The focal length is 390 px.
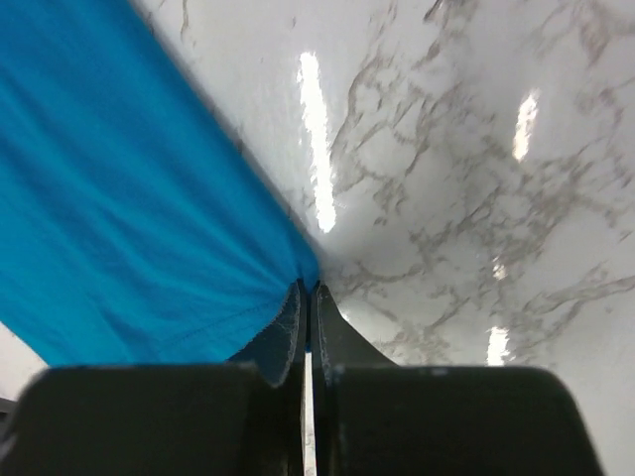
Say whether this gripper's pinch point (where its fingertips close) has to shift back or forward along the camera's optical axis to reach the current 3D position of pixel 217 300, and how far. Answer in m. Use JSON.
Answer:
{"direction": "forward", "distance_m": 0.019}

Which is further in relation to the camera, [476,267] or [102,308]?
[102,308]

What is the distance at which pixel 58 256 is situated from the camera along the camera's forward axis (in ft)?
0.608

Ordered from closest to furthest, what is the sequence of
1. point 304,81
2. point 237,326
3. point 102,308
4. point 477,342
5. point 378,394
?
point 378,394, point 304,81, point 477,342, point 237,326, point 102,308

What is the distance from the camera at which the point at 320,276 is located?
149mm

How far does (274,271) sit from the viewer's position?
5.91 inches

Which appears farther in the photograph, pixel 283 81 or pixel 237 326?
pixel 237 326

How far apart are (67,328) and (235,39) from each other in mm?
184

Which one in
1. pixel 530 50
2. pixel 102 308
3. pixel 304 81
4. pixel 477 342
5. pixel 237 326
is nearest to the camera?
pixel 530 50

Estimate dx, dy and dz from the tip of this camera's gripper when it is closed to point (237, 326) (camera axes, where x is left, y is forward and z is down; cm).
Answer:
(3.3, 2.3, 1.8)

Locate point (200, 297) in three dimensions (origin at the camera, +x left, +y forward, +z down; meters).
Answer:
(0.050, 0.169, 0.025)

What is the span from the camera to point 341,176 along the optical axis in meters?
0.127

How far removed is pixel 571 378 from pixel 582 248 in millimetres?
51

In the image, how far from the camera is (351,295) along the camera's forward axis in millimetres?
148

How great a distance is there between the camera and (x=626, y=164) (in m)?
0.099

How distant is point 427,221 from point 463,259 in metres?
0.018

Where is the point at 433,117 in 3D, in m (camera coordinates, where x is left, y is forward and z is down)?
(-0.033, 0.109, -0.034)

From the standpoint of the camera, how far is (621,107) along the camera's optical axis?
94mm

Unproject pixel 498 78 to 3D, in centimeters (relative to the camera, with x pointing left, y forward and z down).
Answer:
(-4.7, 10.0, -4.1)

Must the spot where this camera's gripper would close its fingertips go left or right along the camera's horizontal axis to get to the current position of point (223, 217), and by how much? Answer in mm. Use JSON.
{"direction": "left", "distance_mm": 33}

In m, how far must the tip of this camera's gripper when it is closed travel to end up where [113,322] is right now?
0.114

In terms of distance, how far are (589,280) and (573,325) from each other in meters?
0.018

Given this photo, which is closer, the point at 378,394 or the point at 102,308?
the point at 378,394

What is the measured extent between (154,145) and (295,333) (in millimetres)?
91

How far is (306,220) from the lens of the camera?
13.9cm

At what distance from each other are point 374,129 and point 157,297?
0.411ft

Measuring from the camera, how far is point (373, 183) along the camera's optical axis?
0.408 ft
